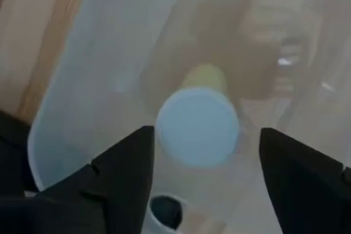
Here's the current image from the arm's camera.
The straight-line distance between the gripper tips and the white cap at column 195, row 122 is 14 mm.
